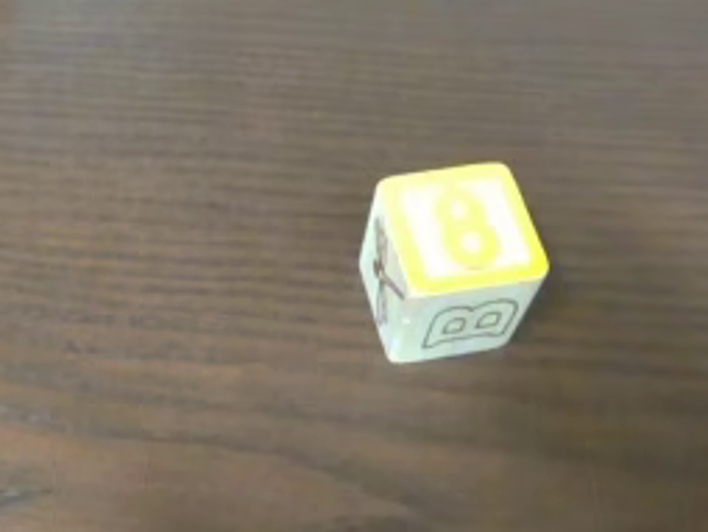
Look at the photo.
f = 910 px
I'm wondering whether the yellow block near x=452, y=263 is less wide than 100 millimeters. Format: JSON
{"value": true}
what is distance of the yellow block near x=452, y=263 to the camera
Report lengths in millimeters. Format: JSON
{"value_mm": 183}
